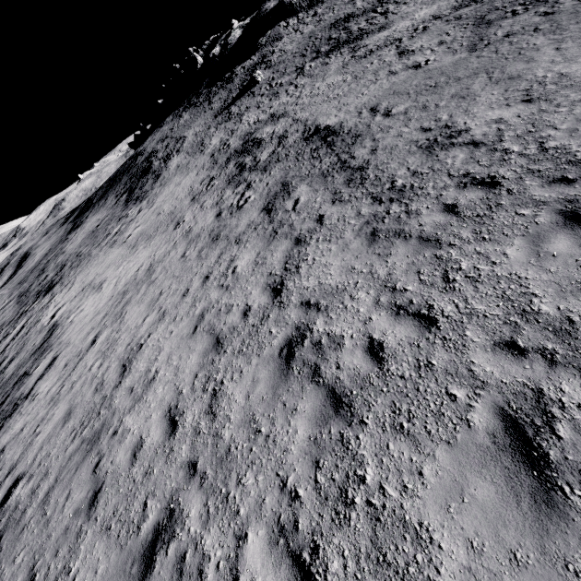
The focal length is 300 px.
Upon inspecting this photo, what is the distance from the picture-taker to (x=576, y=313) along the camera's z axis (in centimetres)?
417

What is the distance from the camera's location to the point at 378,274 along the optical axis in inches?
265

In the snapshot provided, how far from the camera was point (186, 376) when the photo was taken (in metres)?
7.69

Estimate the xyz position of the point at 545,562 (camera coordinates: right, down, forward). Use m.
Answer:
(2.44, 2.60, 2.84)

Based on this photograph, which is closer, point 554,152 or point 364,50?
point 554,152

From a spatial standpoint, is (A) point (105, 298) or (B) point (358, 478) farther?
(A) point (105, 298)

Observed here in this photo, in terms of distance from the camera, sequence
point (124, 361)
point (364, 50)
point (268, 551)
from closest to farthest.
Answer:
1. point (268, 551)
2. point (124, 361)
3. point (364, 50)

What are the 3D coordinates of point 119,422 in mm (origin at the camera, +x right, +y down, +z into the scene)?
(-4512, 3490, 7791)

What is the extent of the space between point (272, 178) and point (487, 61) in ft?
33.9

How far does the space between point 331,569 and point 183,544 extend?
2568 mm

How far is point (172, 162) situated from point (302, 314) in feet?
124

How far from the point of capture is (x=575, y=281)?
4.47 metres

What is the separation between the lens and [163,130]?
5693cm

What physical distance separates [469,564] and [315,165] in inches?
546

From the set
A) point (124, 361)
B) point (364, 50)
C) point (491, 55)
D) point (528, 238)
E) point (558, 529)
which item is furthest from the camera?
point (364, 50)

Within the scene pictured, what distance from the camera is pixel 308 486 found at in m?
4.37

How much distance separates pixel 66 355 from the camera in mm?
13155

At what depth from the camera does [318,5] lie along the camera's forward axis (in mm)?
42472

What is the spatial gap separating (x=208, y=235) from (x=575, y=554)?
14.7 meters

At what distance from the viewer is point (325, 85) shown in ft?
77.1

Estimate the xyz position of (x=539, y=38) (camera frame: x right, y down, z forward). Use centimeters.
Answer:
(932, -943, 1101)

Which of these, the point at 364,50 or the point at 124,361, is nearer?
the point at 124,361

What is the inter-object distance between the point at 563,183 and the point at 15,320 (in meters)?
34.7
